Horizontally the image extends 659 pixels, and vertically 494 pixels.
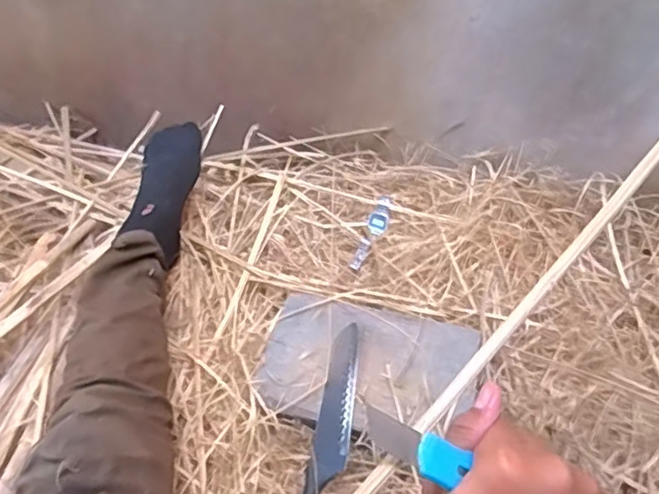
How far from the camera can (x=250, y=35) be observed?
1.007 m

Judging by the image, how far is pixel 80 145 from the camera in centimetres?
119.7

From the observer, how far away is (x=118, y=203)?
103.8cm

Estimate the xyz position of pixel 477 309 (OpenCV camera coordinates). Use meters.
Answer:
(0.214, 0.090, 0.883)

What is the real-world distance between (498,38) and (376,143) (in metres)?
0.281

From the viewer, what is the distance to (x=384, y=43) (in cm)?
97.3

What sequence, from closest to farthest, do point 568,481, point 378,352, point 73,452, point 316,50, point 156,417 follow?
1. point 568,481
2. point 73,452
3. point 156,417
4. point 378,352
5. point 316,50

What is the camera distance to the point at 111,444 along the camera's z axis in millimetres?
562

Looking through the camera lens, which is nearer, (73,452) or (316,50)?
(73,452)

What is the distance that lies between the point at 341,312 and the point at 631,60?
0.552 meters

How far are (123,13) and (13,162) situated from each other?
1.194ft

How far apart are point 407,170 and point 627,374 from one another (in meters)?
0.469

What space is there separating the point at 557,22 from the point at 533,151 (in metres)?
0.209

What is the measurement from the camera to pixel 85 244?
968 millimetres

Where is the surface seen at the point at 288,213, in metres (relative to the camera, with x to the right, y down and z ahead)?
(-0.066, -0.055, 0.991)

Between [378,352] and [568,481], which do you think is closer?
[568,481]

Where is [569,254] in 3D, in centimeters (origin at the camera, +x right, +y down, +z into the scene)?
(13.6, 0.5, 34.5)

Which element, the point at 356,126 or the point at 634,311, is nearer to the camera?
the point at 634,311

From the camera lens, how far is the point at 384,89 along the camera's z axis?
1032mm

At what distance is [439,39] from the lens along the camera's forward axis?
943 mm

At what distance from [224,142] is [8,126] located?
487 mm

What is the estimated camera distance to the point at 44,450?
0.562 metres

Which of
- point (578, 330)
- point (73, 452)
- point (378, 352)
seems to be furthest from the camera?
point (578, 330)
